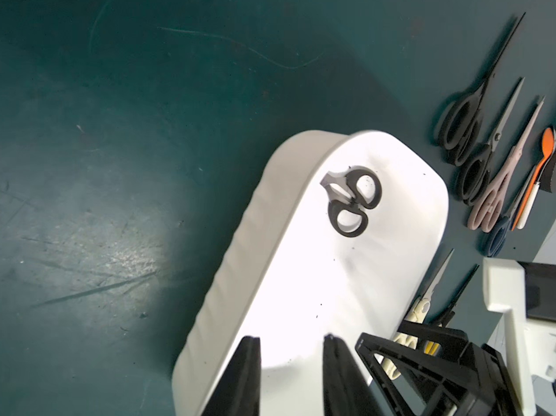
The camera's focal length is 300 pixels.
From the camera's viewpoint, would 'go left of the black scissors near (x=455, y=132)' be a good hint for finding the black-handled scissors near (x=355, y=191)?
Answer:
Yes.
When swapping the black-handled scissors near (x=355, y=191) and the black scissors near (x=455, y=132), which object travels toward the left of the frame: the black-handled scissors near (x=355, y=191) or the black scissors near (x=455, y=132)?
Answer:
The black scissors.
